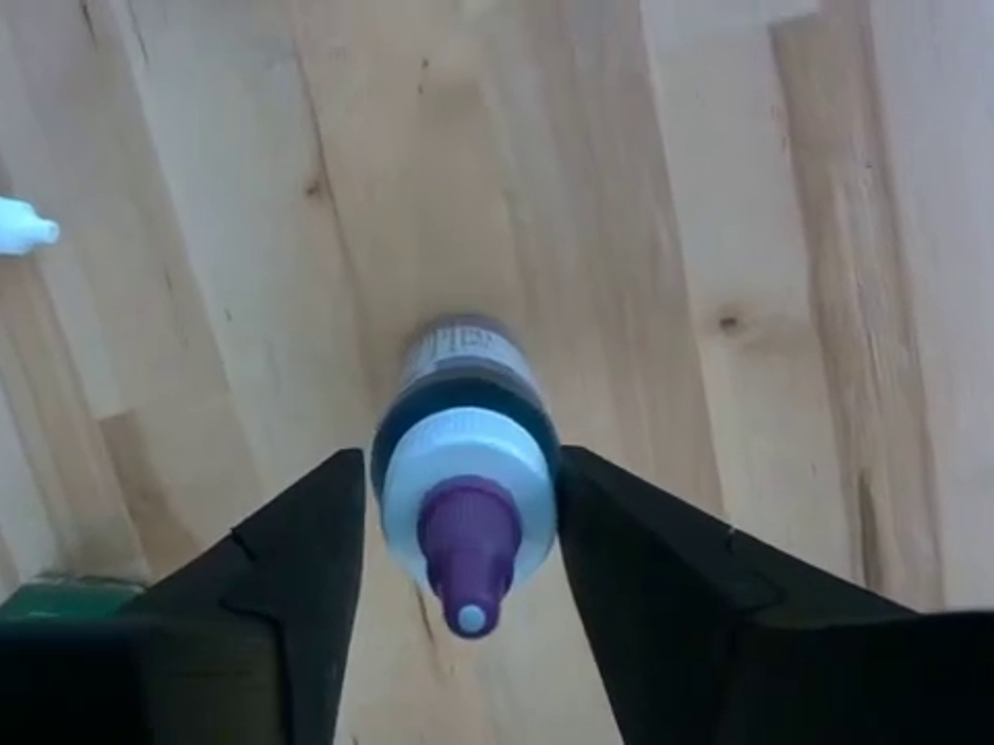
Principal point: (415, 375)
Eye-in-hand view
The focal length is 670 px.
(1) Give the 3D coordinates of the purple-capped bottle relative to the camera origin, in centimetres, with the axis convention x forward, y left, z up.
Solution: (9.4, -0.8, -0.9)
